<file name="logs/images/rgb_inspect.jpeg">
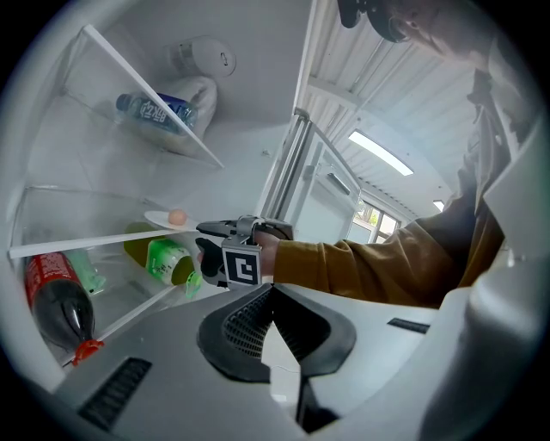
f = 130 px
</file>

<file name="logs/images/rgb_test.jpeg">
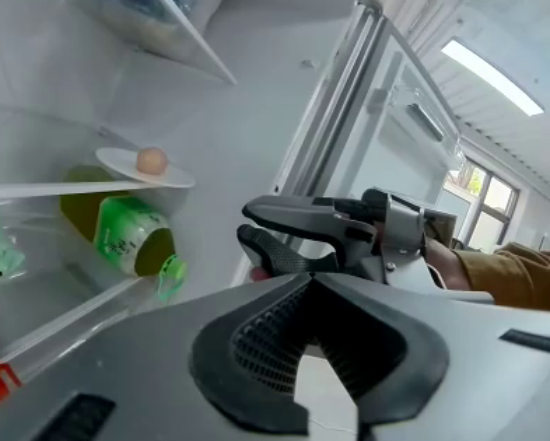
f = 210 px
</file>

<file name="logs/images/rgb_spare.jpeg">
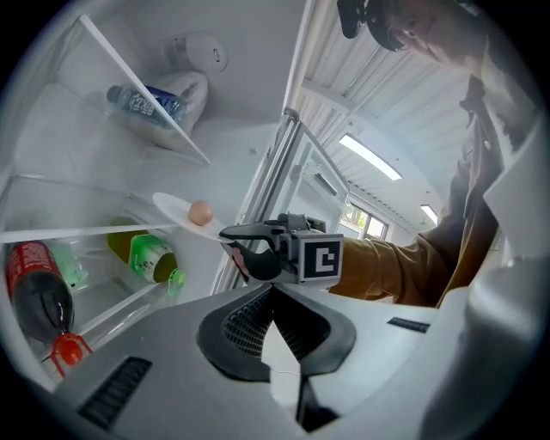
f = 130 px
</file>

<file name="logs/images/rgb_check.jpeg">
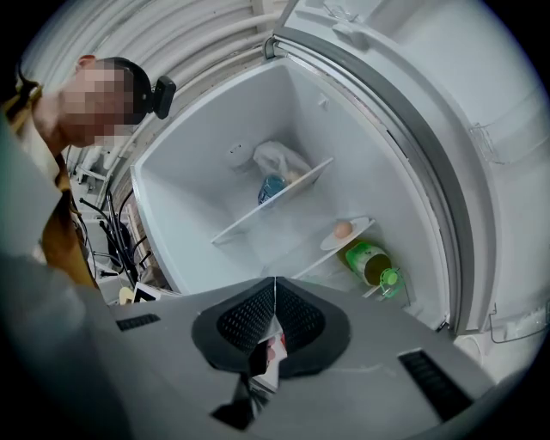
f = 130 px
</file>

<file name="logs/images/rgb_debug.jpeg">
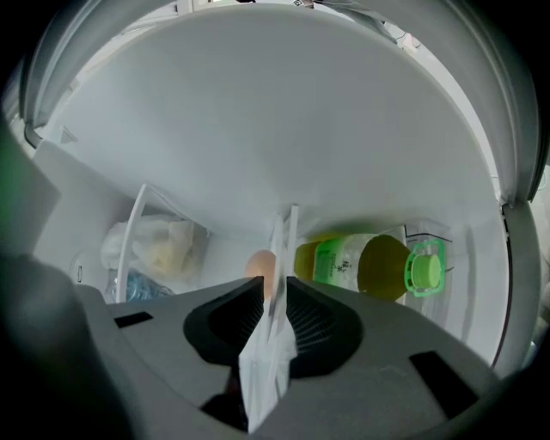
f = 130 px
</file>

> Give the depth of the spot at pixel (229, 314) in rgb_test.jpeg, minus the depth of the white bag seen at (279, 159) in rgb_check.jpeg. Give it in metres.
-0.3 m
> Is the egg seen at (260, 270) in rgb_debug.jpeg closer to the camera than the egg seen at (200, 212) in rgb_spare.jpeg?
Yes
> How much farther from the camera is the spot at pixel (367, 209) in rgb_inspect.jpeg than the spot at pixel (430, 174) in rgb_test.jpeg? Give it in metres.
2.7 m
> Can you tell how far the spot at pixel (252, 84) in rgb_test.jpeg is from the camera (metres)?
0.3 m
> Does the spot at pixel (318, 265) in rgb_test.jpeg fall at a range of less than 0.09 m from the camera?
No
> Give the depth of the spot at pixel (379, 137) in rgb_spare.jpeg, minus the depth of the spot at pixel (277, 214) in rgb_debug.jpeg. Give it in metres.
1.3 m
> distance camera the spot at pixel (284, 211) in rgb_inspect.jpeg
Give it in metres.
0.4 m
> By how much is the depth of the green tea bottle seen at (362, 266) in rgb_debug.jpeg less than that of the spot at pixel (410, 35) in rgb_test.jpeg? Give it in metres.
1.2 m
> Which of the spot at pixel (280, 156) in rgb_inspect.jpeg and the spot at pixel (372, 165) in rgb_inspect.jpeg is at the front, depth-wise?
The spot at pixel (280, 156) in rgb_inspect.jpeg
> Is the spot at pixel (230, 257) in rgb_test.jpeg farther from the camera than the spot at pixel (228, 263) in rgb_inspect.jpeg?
Yes
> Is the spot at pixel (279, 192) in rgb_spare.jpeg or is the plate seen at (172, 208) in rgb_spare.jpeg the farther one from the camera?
The spot at pixel (279, 192) in rgb_spare.jpeg
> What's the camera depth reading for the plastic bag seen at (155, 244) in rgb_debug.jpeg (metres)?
0.2 m
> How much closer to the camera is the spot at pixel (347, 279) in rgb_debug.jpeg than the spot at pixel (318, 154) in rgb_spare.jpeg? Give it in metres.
0.3 m
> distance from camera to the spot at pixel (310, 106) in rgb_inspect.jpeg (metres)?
1.6 m
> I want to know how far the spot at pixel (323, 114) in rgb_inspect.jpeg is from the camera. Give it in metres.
1.6 m
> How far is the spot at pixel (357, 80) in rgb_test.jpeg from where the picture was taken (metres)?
0.3 m
